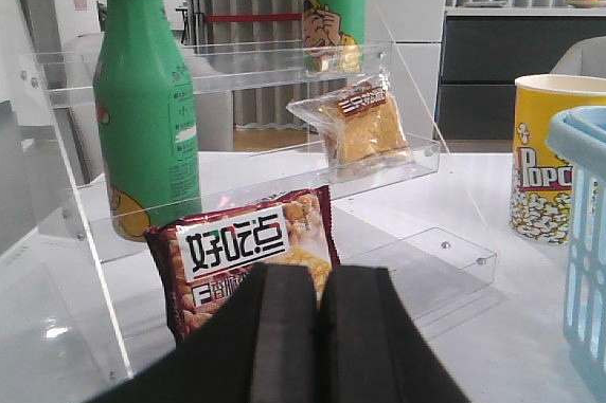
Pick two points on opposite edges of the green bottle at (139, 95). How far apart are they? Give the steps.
Actual size ≈ 6.3 cm
Endpoints: (96, 100), (193, 89)
Size in pixels = √((193 − 96)² + (100 − 89)²) = 98 px
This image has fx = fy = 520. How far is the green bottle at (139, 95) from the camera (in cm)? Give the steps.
Depth = focal length × actual size / size in pixels = 520 × 6.3 / 98 = 33.4 cm
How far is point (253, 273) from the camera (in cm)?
10.9
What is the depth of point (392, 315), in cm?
9.4
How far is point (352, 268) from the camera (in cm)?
11.0
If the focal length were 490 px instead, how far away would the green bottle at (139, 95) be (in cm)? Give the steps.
Depth = focal length × actual size / size in pixels = 490 × 6.3 / 98 = 31.5 cm
